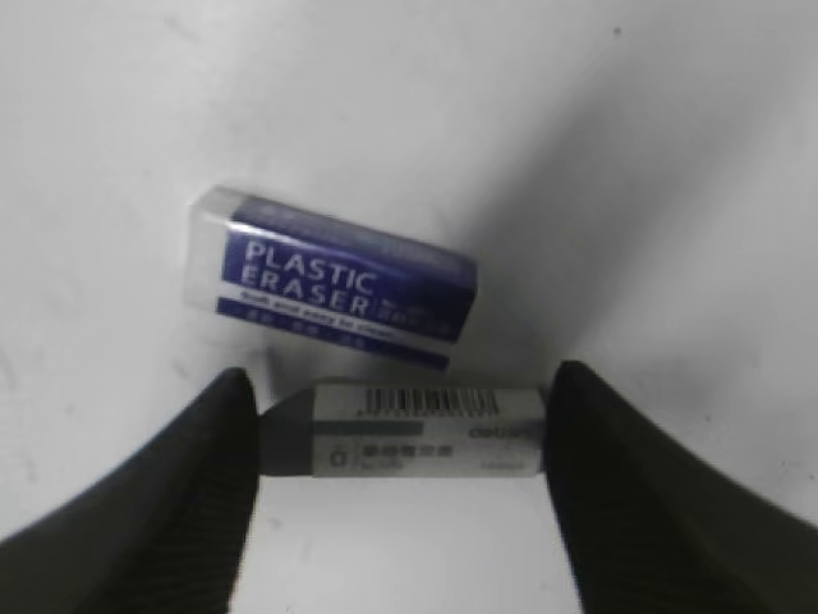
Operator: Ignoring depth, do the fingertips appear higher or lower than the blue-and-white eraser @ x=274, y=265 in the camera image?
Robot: The fingertips are lower in the camera image.
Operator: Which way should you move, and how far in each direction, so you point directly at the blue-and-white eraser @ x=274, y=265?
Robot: It needs 2.3 cm left and 3.1 cm up.
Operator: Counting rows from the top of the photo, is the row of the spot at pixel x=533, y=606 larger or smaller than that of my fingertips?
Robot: The row number is larger for the spot at pixel x=533, y=606.
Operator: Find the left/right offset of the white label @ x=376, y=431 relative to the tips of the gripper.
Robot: It's 0.5 cm left.
